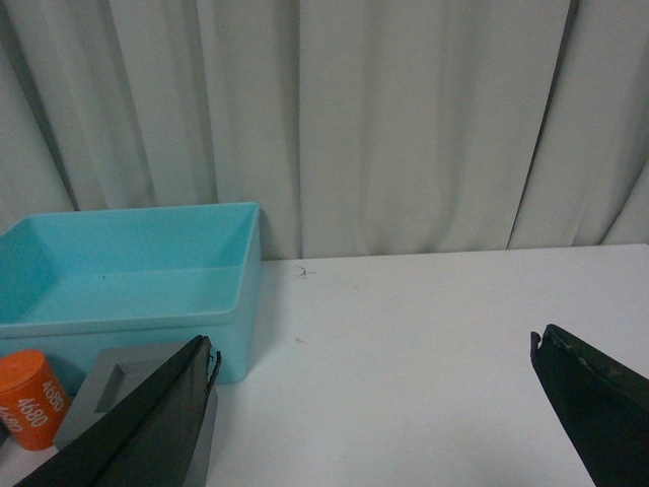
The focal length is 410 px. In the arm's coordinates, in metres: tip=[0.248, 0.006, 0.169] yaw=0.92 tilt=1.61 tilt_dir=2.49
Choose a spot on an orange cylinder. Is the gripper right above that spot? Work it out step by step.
Orange cylinder: pixel (30, 397)
Going straight down, the gripper lands: below the image
Gap right in the image ≈ -0.258 m
Gap up in the image ≈ 0.157 m
Image right, in the arm's axes = (cos(yaw), sin(yaw)) = (cos(0.92), sin(0.92)) = (0.606, 0.796)
Image up, in the arm's axes = (-sin(yaw), cos(yaw)) = (-0.796, 0.606)
Move = gap right × image right + gap up × image up = -0.258 × (0.606, 0.796) + 0.157 × (-0.796, 0.606) = (-0.281, -0.110) m
Goal = tip + move = (0.248, 0.006) + (-0.281, -0.110) = (-0.033, -0.104) m
Length of the move = √((-0.281)² + (-0.110)²) = 0.302 m
Lined up (within 0.02 m)? 0.302 ≥ 0.02, so no
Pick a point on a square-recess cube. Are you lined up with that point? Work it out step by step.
Square-recess cube: pixel (123, 380)
Going straight down, the gripper lands: below the image
Gap right in the image ≈ -0.185 m
Gap up in the image ≈ 0.170 m
Image right, in the arm's axes = (cos(yaw), sin(yaw)) = (cos(0.92), sin(0.92)) = (0.606, 0.796)
Image up, in the arm's axes = (-sin(yaw), cos(yaw)) = (-0.796, 0.606)
Move = gap right × image right + gap up × image up = -0.185 × (0.606, 0.796) + 0.170 × (-0.796, 0.606) = (-0.247, -0.044) m
Goal = tip + move = (0.248, 0.006) + (-0.247, -0.044) = (0.001, -0.038) m
Length of the move = √((-0.247)² + (-0.044)²) = 0.251 m
Lined up (within 0.02 m)? 0.251 ≥ 0.02, so no
